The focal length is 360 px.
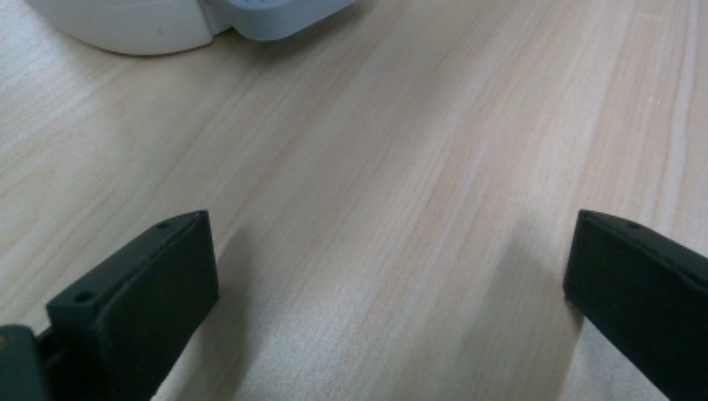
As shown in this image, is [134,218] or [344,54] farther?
[344,54]

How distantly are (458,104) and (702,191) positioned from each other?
8.0 centimetres

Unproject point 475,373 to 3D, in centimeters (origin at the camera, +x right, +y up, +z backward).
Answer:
(3.0, -4.2, -8.9)

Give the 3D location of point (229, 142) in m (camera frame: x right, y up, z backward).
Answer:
(-0.041, 0.019, -0.120)

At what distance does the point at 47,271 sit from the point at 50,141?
4.7cm

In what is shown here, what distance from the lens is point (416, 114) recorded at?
0.13 m

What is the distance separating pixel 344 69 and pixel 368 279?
0.262 feet

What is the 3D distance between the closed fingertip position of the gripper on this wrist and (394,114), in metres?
0.04

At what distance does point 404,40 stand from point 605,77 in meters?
0.08

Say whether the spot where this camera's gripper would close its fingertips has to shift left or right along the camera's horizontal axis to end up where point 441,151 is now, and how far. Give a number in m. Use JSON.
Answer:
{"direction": "right", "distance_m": 0.019}

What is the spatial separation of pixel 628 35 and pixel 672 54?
0.02m

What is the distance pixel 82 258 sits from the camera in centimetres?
10.2

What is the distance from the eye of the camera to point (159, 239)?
7.0 centimetres

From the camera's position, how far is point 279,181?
11.3 centimetres

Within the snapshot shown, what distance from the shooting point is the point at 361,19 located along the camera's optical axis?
14.8cm

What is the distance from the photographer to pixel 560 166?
0.12 meters

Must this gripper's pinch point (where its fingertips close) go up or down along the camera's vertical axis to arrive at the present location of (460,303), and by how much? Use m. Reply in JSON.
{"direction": "down", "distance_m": 0.020}

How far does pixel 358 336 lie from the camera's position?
0.09 metres

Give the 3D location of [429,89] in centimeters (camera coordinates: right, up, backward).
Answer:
(2.7, 4.0, -13.1)

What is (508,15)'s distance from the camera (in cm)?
15.0

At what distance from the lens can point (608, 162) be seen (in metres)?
0.12

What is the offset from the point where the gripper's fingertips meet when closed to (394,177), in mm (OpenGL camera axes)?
(3, 15, -1)

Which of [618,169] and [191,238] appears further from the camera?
[618,169]

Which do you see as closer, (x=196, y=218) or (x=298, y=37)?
(x=196, y=218)

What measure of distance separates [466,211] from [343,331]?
0.05 m

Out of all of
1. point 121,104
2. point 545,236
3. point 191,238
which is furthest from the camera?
point 121,104

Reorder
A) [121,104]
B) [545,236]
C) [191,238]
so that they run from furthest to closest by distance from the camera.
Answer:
1. [121,104]
2. [545,236]
3. [191,238]
